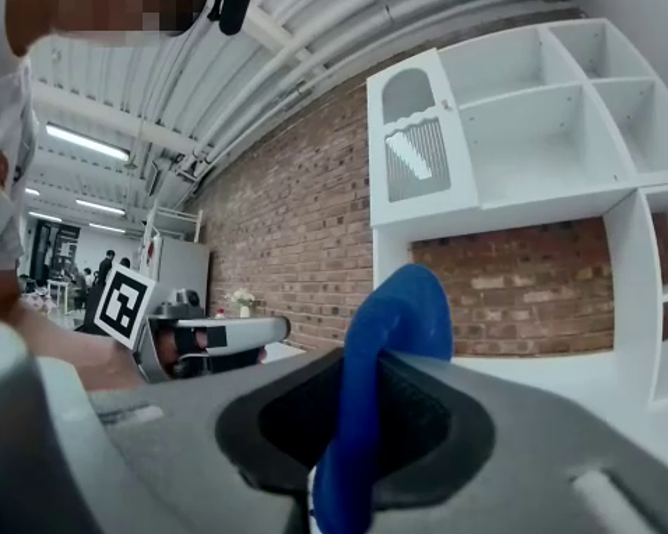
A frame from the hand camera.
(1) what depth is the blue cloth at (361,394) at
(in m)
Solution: Approximately 0.100 meters
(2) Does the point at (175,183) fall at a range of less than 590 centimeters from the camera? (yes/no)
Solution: Yes
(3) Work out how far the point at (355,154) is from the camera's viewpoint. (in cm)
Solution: Approximately 108.2 centimeters
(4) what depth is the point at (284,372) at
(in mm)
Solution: Approximately 83 millimeters
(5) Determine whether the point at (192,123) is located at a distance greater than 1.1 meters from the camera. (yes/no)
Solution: Yes
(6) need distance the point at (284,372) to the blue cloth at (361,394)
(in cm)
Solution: Approximately 4.3 centimeters
